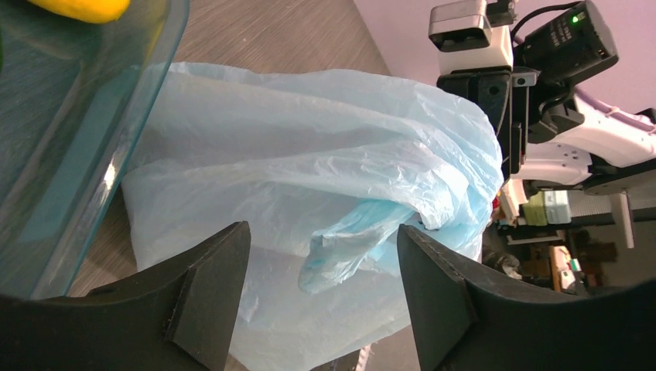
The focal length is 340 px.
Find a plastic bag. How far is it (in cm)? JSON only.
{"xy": [329, 154], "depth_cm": 17.6}
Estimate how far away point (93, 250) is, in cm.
24.6
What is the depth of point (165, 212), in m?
0.212
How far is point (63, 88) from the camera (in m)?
0.251
